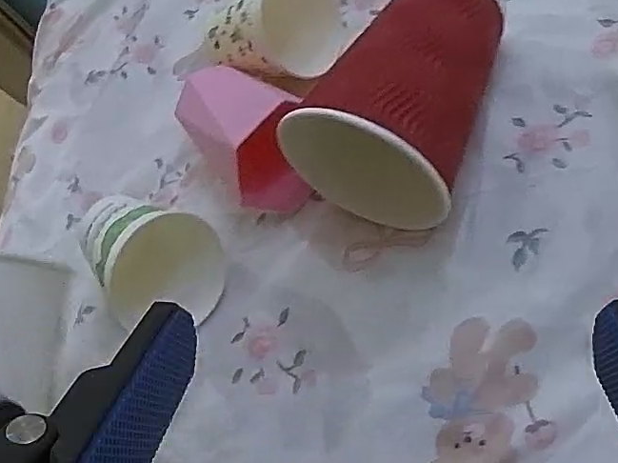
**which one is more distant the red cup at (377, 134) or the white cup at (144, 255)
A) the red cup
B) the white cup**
B)

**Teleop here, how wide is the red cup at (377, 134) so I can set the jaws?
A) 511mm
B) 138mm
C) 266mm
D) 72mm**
D)

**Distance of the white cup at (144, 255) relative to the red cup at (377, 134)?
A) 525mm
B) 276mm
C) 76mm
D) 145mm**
D)

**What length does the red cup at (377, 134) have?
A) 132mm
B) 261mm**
A)

